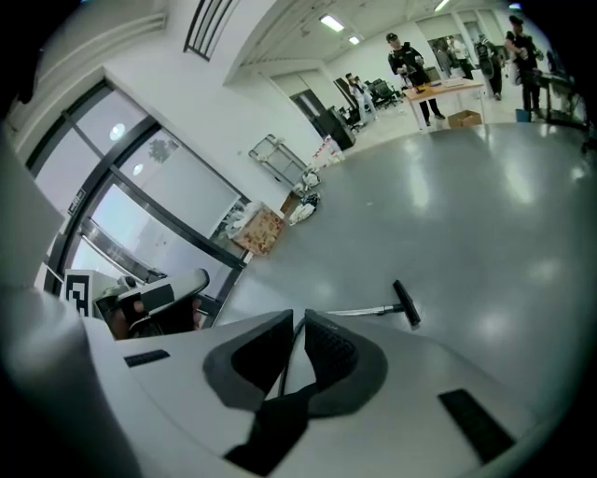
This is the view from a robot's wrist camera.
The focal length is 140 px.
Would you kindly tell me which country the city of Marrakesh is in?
Morocco
the surface at (363, 267) further than 2 meters from cam
Write 1 for yes and 0 for no.
0
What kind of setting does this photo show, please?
A large indoor workspace or lab
How far apart are the spot at (406, 303) and the surface at (198, 239) in real space, point to point? Reply in plain English.
Straight line: 2.22 meters.
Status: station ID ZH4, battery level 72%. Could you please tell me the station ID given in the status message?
ZH4
What distance is the spot at (406, 303) from the camera at? Reply in plain English.
Depth: 0.54 meters.
Is the surface at (367, 193) less than 1.7 meters away from where the picture was taken? Write 1 for yes and 0 for no.
1
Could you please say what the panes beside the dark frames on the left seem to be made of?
Glass
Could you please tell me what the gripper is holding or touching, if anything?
The gripper seems to be holding a thin rod or handle between its jaws.
